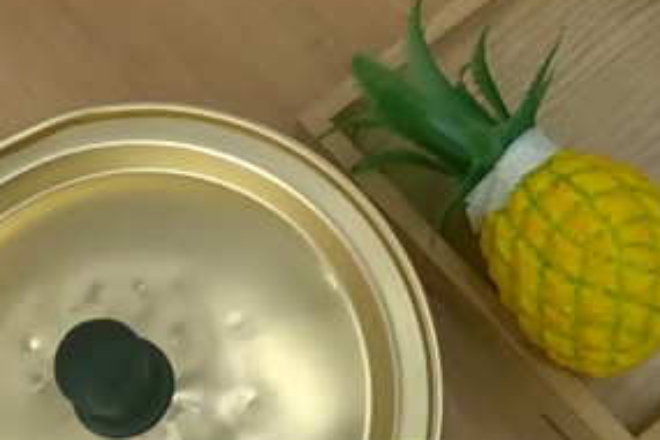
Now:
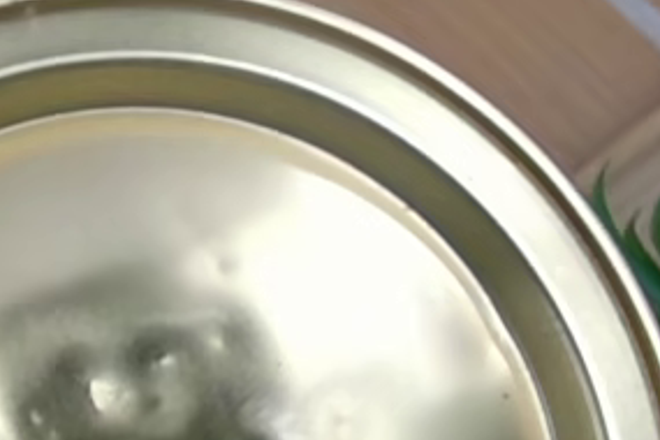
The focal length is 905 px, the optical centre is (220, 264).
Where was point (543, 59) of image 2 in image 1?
out of view
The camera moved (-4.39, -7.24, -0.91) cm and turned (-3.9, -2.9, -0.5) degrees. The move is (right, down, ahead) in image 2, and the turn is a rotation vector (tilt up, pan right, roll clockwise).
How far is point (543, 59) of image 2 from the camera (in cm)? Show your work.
Same point in image 1: out of view, so can't triangulate
Estimated depth ≈ 36.7 cm
